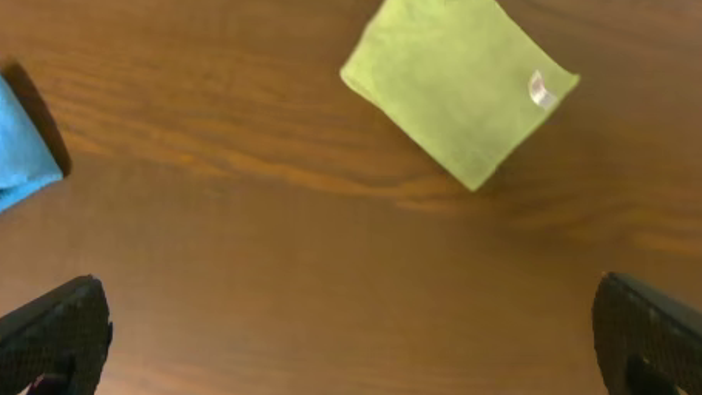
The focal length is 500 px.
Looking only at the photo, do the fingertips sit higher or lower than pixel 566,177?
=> lower
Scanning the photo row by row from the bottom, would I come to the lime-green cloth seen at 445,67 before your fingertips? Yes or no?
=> no
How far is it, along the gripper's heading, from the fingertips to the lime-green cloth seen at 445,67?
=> about 16.1 in
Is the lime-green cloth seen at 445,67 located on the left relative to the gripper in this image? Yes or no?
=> no
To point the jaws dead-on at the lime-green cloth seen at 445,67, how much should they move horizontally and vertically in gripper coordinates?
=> right: 3.9 in / down: 3.2 in
